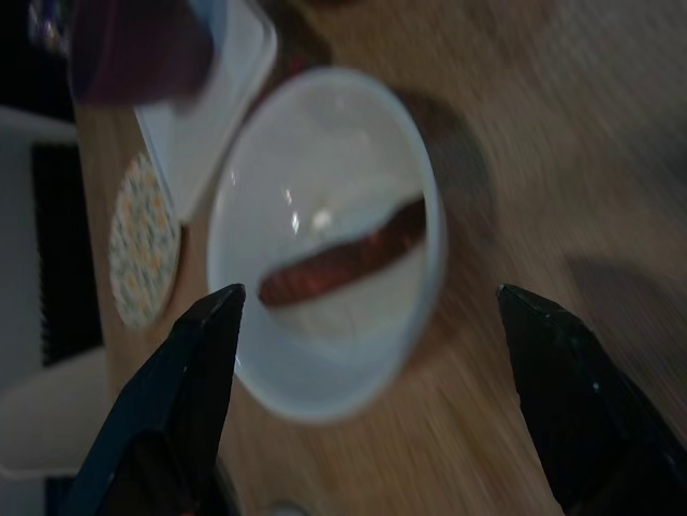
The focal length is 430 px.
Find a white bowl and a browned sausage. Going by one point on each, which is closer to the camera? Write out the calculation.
White bowl: pixel (330, 156), depth ≈ 22.0 cm
Browned sausage: pixel (347, 262), depth ≈ 19.6 cm
Depths: 19.6 < 22.0
Closer: browned sausage
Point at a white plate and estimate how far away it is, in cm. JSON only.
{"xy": [187, 139], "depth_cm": 28.6}
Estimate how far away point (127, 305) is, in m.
0.43
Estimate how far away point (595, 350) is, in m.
0.07
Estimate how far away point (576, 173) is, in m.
0.15
